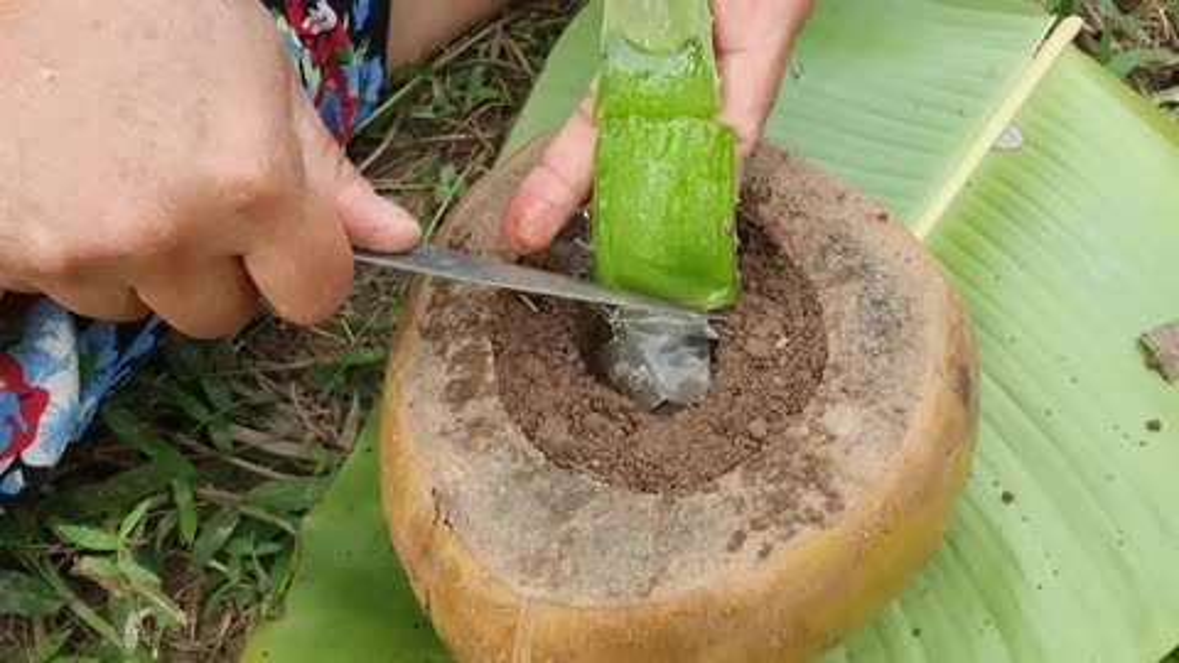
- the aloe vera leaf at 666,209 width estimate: 3.7 cm
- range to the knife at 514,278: 68.7 cm
